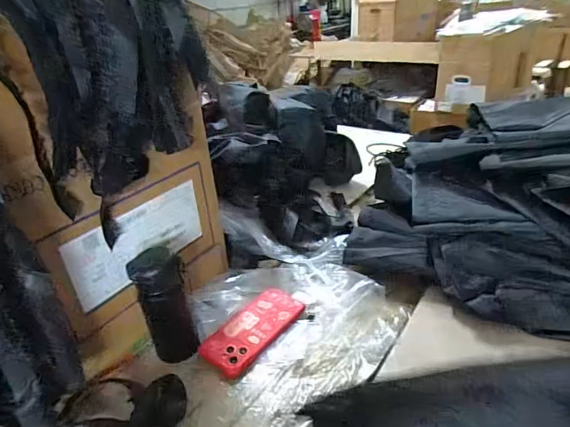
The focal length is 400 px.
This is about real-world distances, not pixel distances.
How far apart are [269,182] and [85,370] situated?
0.46 metres

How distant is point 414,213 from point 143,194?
41.7 centimetres

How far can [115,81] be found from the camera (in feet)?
1.34

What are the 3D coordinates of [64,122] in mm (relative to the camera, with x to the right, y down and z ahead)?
(-219, -91, 393)

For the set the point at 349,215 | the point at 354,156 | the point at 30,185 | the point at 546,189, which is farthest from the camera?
the point at 354,156

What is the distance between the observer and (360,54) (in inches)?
107.33

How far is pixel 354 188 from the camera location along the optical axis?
0.92 m

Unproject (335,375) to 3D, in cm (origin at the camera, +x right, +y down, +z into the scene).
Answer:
(6.6, 21.1, 51.3)

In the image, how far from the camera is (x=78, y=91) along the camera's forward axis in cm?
39.3

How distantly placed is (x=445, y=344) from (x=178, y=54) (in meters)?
0.49

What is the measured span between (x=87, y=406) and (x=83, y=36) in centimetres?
43.3

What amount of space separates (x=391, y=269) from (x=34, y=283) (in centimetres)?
51.1

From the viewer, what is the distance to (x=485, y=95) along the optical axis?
6.588ft

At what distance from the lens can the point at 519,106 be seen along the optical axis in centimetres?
73.8

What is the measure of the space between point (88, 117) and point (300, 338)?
394 millimetres

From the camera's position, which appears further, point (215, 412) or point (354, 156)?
point (354, 156)

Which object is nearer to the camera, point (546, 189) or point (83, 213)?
point (83, 213)

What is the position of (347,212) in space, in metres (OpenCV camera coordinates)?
(0.133, -0.002, 0.835)

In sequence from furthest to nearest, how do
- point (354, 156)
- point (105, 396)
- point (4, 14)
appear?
point (354, 156) → point (105, 396) → point (4, 14)

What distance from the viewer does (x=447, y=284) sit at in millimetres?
580

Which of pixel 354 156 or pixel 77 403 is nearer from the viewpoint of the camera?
pixel 77 403

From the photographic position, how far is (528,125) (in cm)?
70.1

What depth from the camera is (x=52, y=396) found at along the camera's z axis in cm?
45.9
